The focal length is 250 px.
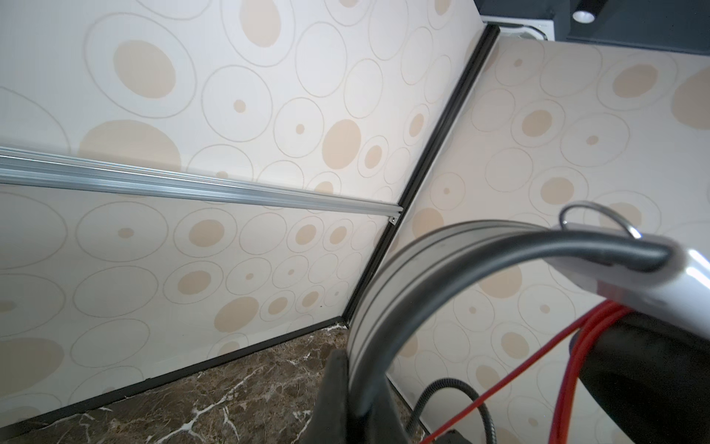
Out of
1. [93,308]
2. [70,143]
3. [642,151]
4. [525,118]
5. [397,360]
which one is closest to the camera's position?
[70,143]

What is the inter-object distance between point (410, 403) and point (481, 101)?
772 mm

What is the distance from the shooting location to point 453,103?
70.3 cm

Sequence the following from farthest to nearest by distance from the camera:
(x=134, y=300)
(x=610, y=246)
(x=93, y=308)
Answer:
(x=134, y=300)
(x=93, y=308)
(x=610, y=246)

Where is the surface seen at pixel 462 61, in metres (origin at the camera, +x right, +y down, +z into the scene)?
(0.294, -0.396, 0.659)

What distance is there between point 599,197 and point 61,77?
0.86m

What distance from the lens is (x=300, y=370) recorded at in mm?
664

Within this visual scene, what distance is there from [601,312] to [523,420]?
2.231 feet

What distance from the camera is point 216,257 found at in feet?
1.64

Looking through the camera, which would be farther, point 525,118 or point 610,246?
point 525,118

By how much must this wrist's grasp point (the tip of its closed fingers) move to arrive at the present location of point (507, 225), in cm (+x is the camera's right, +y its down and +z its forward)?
(4.6, -5.0, -2.1)

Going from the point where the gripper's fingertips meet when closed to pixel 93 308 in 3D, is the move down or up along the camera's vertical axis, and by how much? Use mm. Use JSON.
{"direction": "down", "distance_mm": 80}

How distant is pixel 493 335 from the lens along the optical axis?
632 mm

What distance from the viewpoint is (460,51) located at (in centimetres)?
63.4

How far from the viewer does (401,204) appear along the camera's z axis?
2.625 feet

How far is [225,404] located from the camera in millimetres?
529

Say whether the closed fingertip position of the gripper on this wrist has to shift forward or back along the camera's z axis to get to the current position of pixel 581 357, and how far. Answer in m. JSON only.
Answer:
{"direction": "forward", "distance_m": 0.029}

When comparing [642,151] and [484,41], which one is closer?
[642,151]

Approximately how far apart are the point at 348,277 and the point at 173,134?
2.055 feet

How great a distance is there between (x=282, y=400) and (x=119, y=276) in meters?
0.42

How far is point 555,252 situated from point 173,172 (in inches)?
17.15

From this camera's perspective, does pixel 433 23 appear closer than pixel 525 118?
Yes

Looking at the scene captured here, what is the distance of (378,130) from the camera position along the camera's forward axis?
0.59 metres

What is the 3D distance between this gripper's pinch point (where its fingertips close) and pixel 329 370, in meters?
0.02

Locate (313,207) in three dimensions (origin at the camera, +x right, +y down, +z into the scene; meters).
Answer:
(-0.085, -0.028, 0.541)

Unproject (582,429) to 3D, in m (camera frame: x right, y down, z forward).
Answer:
(0.475, 0.399, 0.511)

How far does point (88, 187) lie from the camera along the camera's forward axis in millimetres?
295
